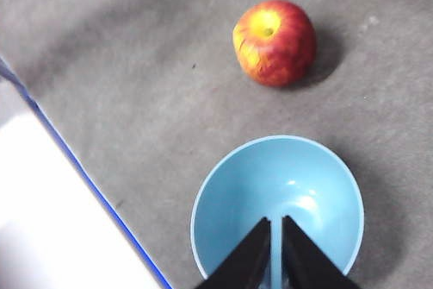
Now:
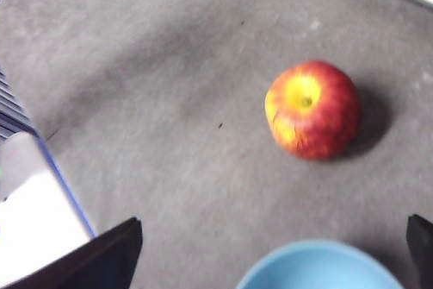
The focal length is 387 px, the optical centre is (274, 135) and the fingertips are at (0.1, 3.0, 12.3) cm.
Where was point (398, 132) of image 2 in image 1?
[348, 64]
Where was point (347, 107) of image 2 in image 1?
[303, 35]
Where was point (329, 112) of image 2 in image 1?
[288, 37]
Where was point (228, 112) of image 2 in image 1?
[201, 55]
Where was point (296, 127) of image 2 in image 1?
[259, 51]
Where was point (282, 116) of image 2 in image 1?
[248, 42]
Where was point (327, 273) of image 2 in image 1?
[288, 160]
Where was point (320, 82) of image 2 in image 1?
[280, 14]
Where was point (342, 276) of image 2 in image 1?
[300, 162]
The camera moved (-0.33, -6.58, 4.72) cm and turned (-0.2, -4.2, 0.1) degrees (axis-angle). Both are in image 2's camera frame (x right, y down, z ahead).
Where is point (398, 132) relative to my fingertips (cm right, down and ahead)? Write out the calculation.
Match in image 1: (348, 64)
Lens distortion: small
Corrected for the turn = (348, 64) rotated by (0.2, 4.2, -0.1) degrees = (378, 61)
Disparity in y = 61 − 132 = -71 px
Pixels from centre = 61 − 135 = -74 px
Depth = (focal length × move down − pixels from centre × move ahead) ÷ disparity = (387 × (-6.58) − (-74) × 4.72) ÷ (-71) = (-2546.46 − (-349.28)) ÷ (-71) = -2197.18 ÷ (-71) = 30.9 cm
Right of the camera = (x − centre x) × depth ÷ focal length = (398 − 274) × 30.9 ÷ 387 = 9.9 cm
Down from the camera = (y − centre y) × depth ÷ focal length = (132 − 135) × 30.9 ÷ 387 = -0.2 cm
Offset = (right, down, depth) − fingertips = (9.9, -0.2, 30.9) − (0.1, 3.0, 12.3) = (9.8, -3.2, 18.6) cm
Would the fingertips close on that exact spot? no
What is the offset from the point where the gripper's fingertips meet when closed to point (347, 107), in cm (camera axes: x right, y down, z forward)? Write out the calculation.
Match in image 1: (303, 35)
Lens distortion: small
Corrected for the turn = (303, 35) rotated by (0.2, 4.2, -0.1) degrees = (332, 33)
Disparity in y = 33 − 107 = -74 px
Pixels from centre = 33 − 135 = -102 px
Depth = (focal length × move down − pixels from centre × move ahead) ÷ disparity = (387 × (-6.58) − (-102) × 4.72) ÷ (-74) = (-2546.46 − (-481.44)) ÷ (-74) = -2065.02 ÷ (-74) = 27.9 cm
Right of the camera = (x − centre x) × depth ÷ focal length = (347 − 274) × 27.9 ÷ 387 = 5.3 cm
Down from the camera = (y − centre y) × depth ÷ focal length = (107 − 135) × 27.9 ÷ 387 = -2.0 cm
Offset = (right, down, depth) − fingertips = (5.3, -2.0, 27.9) − (0.1, 3.0, 12.3) = (5.2, -5.0, 15.6) cm
Would the fingertips close on that exact spot? no
